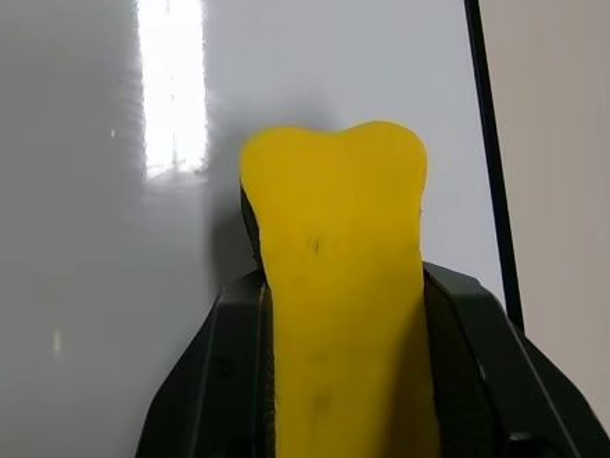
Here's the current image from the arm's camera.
<question>I'd like to know which is nearer the camera: the spot at pixel (x=589, y=442) or the yellow eraser at (x=336, y=336).</question>
<answer>The spot at pixel (x=589, y=442).</answer>
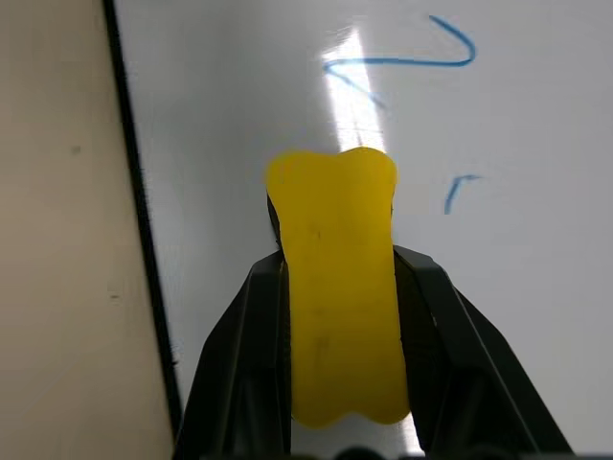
<question>I'd like to know which is nearer the camera: the spot at pixel (x=360, y=151) or the short stroke at (x=455, y=187).</question>
<answer>The spot at pixel (x=360, y=151).</answer>
